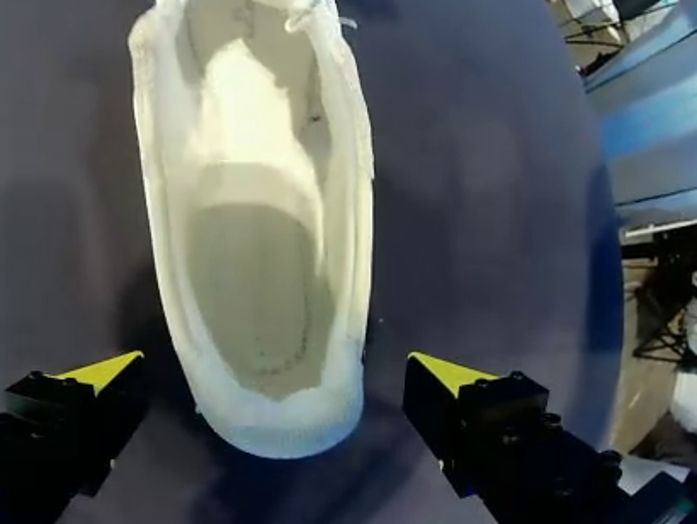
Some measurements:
Give the depth of the shoe at [257, 145] relative to the camera. A rough figure will do. Answer: Approximately 18 cm.
Can you estimate how far the shoe at [257, 145] is from the surface at [116, 380]? A rough figure will do. Answer: Approximately 14 cm.
How far back from the lens is the surface at [560, 373]? A rough figure will do. Answer: Approximately 26 cm.
Tell me the distance between the surface at [575, 101] and the surface at [155, 518]. A rough figure will do. Answer: Approximately 49 cm.
